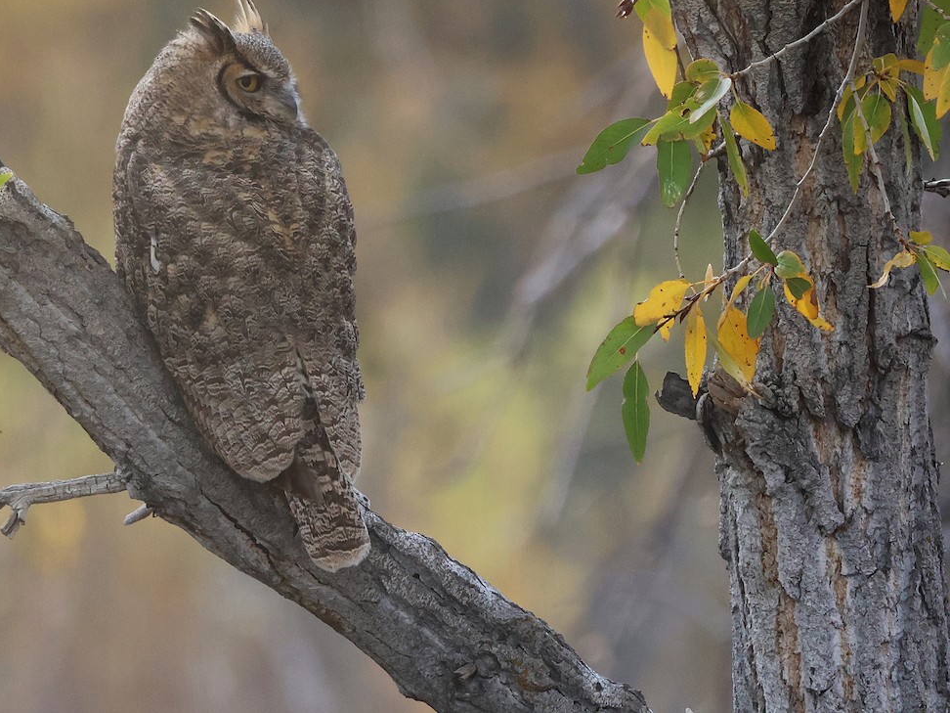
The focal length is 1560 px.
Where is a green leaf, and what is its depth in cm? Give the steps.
Location: (635, 410)
Endpoints: (634, 362), (638, 465)
Size in pixels = sqrt((638 - 634)**2 + (465 - 362)**2) = 103 px
Actual size ~ 7.5 cm
Distance from the camera = focal length * actual size / size in pixels = 1560 * 7.5 / 103 = 113.6 cm
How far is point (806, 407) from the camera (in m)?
1.37
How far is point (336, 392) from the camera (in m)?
1.45
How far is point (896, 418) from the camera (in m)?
1.37
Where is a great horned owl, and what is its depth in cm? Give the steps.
Location: (248, 271)
Endpoints: (193, 17), (323, 566)
Size in pixels = sqrt((323 - 193)**2 + (566 - 17)**2) = 564 px
Actual size ~ 52.3 cm
Distance from the camera = focal length * actual size / size in pixels = 1560 * 52.3 / 564 = 144.7 cm
